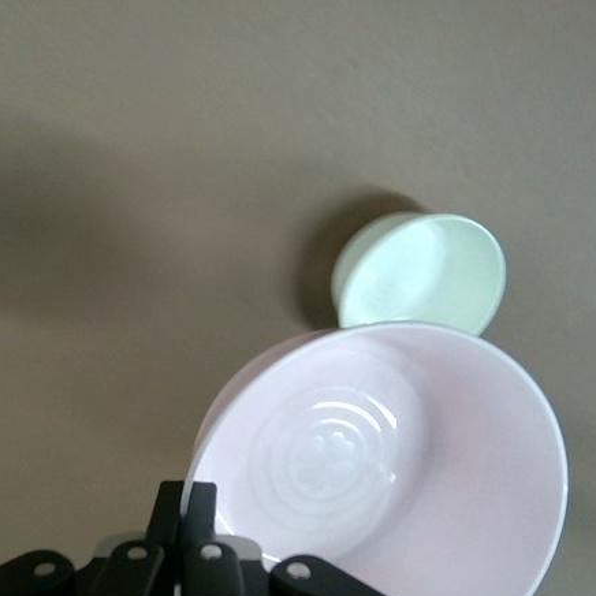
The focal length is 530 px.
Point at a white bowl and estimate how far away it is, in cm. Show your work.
Pixel: (417, 267)
Opposite edges: (335, 267), (505, 276)
Apparent span = sqrt((505 - 335)**2 + (276 - 267)**2) = 170 px
Actual span ~ 12.7 cm
Distance = focal length * actual span / apparent span = 530 * 12.7 / 170 = 39.6 cm
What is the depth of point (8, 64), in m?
0.28
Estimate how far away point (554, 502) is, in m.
0.16
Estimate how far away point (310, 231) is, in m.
0.37
